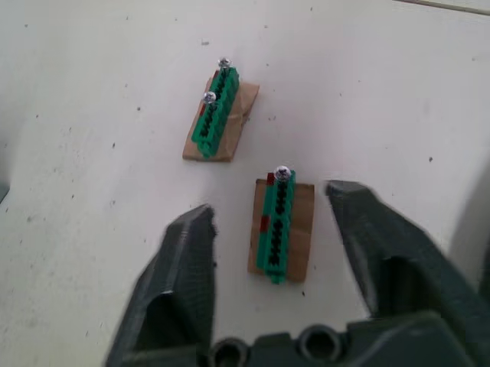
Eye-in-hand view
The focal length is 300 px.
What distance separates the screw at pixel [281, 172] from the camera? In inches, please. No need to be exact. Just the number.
5

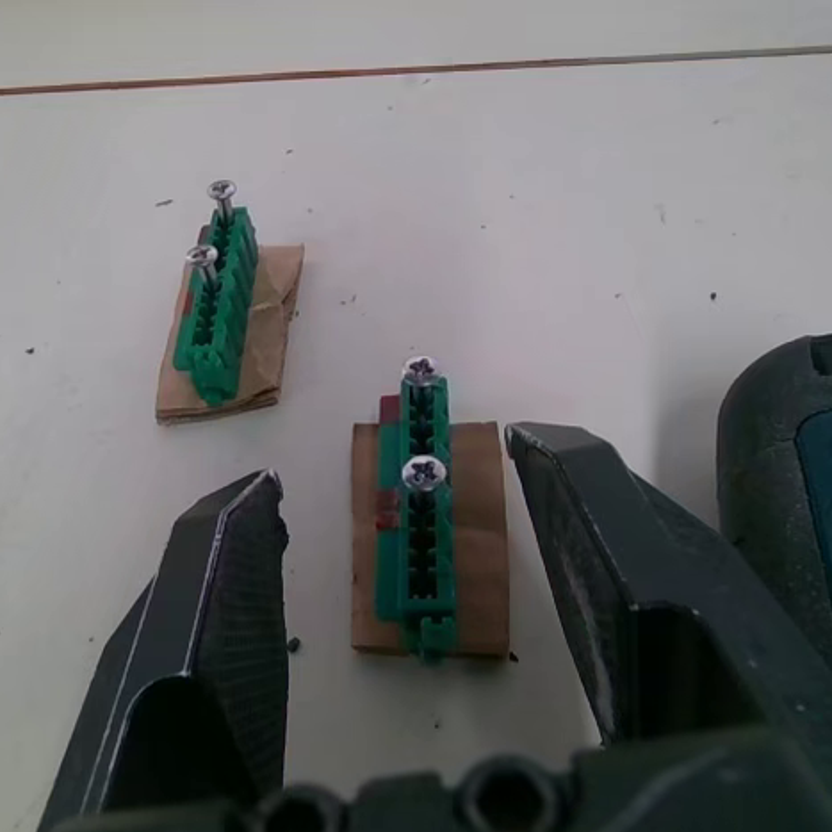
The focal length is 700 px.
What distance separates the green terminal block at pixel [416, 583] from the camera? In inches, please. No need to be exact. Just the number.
4

